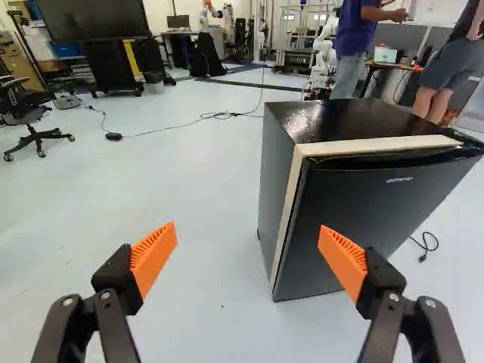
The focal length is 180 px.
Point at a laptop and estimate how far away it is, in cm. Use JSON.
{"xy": [386, 55], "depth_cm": 224.8}
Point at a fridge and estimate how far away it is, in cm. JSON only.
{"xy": [370, 219], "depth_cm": 52.1}
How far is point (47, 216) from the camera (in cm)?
127.5
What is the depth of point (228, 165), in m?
1.791
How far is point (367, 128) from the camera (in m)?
0.491
